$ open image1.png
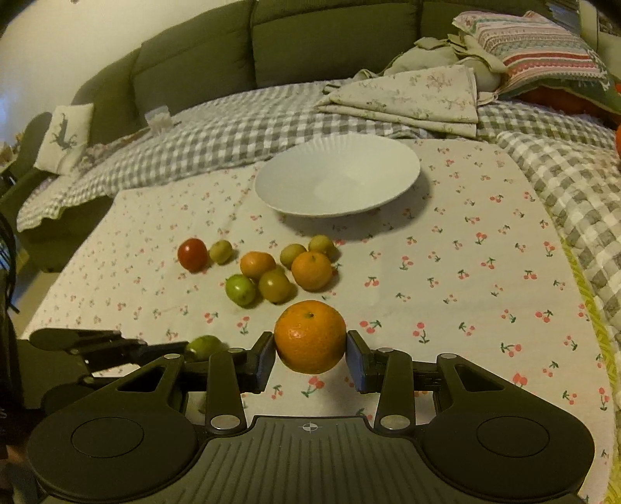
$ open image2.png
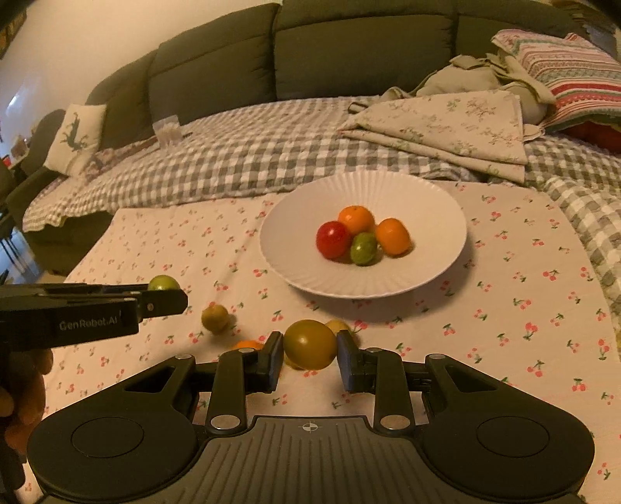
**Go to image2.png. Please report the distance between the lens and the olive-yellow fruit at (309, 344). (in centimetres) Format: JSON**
{"answer_cm": 12.5}

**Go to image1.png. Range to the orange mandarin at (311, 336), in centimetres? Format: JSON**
{"answer_cm": 12.2}

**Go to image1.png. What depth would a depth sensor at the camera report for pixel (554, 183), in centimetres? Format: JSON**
{"answer_cm": 24.6}

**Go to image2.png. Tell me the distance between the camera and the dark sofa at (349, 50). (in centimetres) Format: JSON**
{"answer_cm": 68.6}

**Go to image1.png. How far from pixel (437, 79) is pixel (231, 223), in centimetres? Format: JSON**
{"answer_cm": 50.7}

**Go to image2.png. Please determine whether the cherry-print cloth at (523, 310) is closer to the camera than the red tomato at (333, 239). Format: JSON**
{"answer": true}

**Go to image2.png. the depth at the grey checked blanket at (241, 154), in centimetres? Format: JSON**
{"answer_cm": 46.7}

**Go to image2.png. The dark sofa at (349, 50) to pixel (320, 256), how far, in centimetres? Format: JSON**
{"answer_cm": 75.3}

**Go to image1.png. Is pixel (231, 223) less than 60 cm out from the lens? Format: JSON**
{"answer": true}

